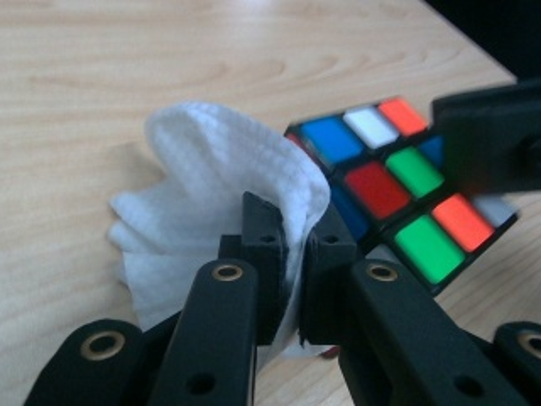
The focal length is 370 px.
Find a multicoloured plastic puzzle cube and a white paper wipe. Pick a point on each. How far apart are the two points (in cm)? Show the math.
Multicoloured plastic puzzle cube: at (423, 225), depth ≈ 9.2 cm
White paper wipe: at (225, 156), depth ≈ 9.4 cm
Gap in the image plane ≈ 5.3 cm
Depth gap = 9.4 − 9.2 = 0.2 cm
Distance = √(gap in the image plane² + depth gap²) = √(5.3² + 0.2²) = 5.3 cm
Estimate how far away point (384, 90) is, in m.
0.253
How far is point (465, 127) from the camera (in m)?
0.096
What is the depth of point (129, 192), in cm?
13.7
